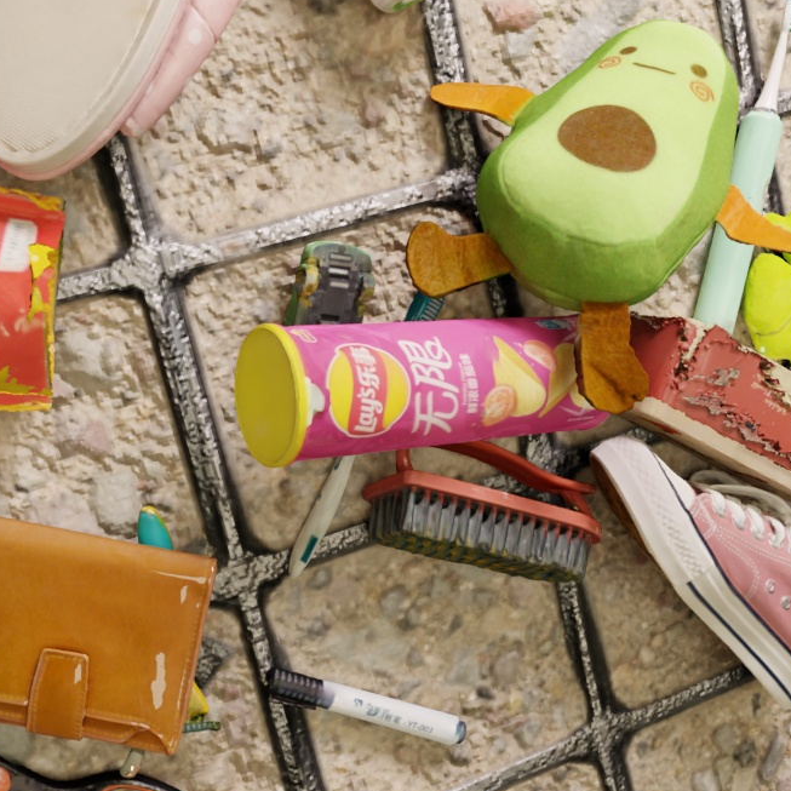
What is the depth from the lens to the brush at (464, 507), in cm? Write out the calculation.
Edge pixels: (364, 487), (600, 538)
Physical span across the line of sight ≈ 14.1 cm
Span in the image = √((600 − 364)² + (538 − 487)²) = 241 px
Focal length ≈ 1110 px
Distance = focal length × physical span ÷ span in the image = 1110 × 14.1 ÷ 241 = 64.9 cm
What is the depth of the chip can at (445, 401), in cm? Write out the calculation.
Edge pixels: (235, 399), (575, 358)
Physical span across the line of sight ≈ 18.5 cm
Span in the image = √((575 − 235)² + (399 − 358)²) = 342 px
Distance = focal length × physical span ÷ span in the image = 1110 × 18.5 ÷ 342 = 60.0 cm
